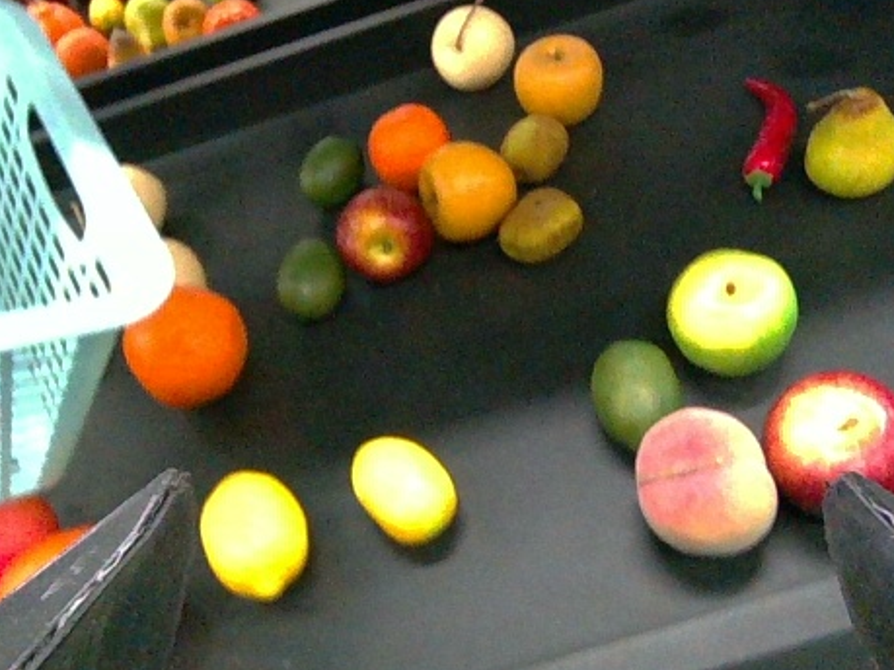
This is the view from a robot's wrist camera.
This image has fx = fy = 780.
Q: In a selfie-style mirrored version of this photo, is the red apple at [842, 435] on the left side?
A: yes
Q: Relative to the red apple at [842, 435], is the camera's pointing error a rightward one?
A: no
Q: If I push the green apple at [729, 310] from its left side, will it move away from the centre or toward the centre of the photo?
A: away from the centre
